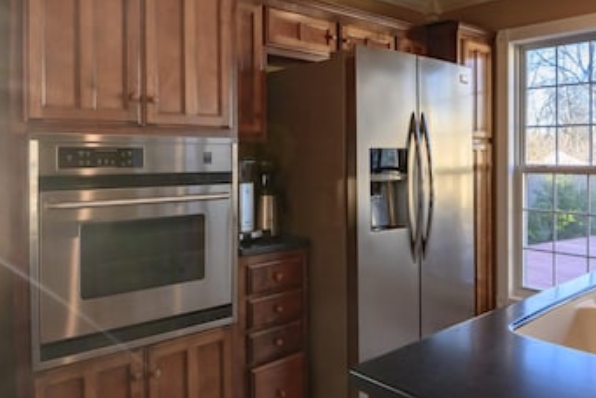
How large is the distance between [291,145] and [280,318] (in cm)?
89

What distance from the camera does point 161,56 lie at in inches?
85.0

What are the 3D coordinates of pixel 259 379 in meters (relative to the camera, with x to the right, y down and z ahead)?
(-0.17, 0.85, 2.65)

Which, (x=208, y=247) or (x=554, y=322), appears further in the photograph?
(x=208, y=247)

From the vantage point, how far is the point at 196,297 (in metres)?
2.30

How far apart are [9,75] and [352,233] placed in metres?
1.53

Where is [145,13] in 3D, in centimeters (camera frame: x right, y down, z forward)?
(-58, -72, 210)

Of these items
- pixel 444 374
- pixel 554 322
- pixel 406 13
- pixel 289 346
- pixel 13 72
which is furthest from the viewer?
pixel 406 13

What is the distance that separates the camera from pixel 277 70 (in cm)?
298

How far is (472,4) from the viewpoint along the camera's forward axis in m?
3.87

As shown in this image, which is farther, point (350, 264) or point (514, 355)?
point (350, 264)

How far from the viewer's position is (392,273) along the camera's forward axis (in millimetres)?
2745

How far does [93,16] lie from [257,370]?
170 centimetres

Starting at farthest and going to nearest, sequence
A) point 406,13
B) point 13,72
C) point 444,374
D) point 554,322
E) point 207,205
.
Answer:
point 406,13 → point 207,205 → point 13,72 → point 554,322 → point 444,374

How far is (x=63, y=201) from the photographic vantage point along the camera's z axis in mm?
1957

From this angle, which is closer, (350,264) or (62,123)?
(62,123)

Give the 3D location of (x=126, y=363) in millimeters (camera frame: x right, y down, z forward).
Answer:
(-625, 607, 2136)

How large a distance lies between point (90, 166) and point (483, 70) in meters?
2.79

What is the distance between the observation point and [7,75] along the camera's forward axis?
194cm

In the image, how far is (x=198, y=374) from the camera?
232cm

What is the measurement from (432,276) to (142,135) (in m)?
1.72

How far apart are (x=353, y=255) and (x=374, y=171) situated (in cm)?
44

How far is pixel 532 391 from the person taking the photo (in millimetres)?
918
